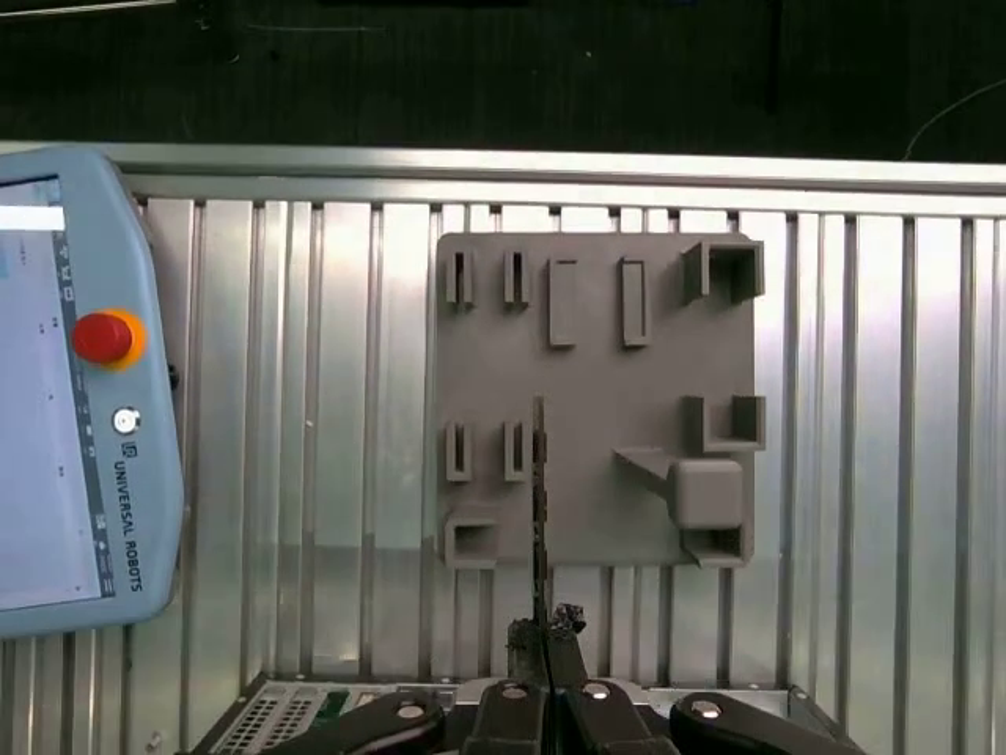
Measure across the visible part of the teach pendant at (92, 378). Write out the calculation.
True size ≈ 29.2 cm
Edges: (92, 148), (92, 628)
Size in the image = 628 - 148 = 480 px
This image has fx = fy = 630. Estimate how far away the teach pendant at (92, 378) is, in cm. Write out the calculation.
Depth = focal length · true size / size in the image = 630 · 29.2 / 480 = 38.3 cm
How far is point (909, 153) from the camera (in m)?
1.243
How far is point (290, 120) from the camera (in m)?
1.225
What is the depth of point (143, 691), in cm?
41.0
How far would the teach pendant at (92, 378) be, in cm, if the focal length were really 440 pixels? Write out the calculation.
Depth = focal length · true size / size in the image = 440 · 29.2 / 480 = 26.8 cm
